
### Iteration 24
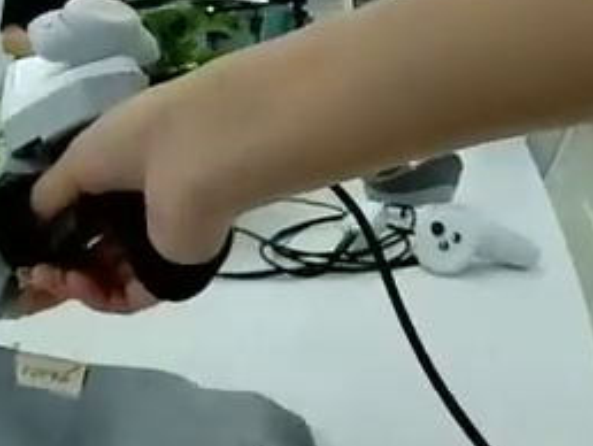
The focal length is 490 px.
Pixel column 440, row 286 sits 45.8 centimeters from the camera.
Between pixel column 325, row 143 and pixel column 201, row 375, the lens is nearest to pixel column 325, row 143.
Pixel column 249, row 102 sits 13.7 centimeters from the camera.

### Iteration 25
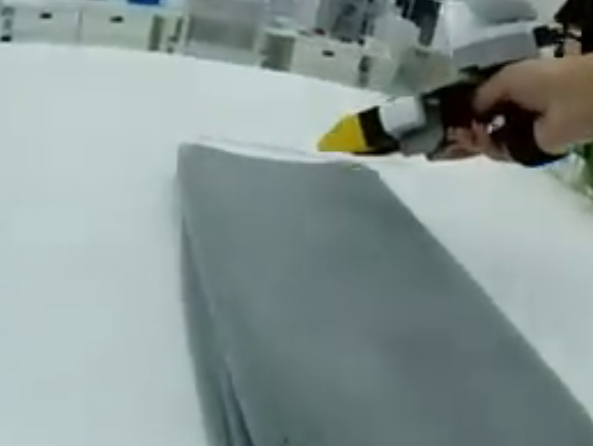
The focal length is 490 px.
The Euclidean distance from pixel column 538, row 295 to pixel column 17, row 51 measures 95.4 centimeters.
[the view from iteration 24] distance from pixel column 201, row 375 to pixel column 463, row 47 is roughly 29.5 centimeters
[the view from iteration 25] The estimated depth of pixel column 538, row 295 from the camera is 36.4 centimeters.
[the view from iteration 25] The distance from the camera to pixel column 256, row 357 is 18.0 centimeters.
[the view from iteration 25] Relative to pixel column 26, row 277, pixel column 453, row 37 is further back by 9.5 centimeters.
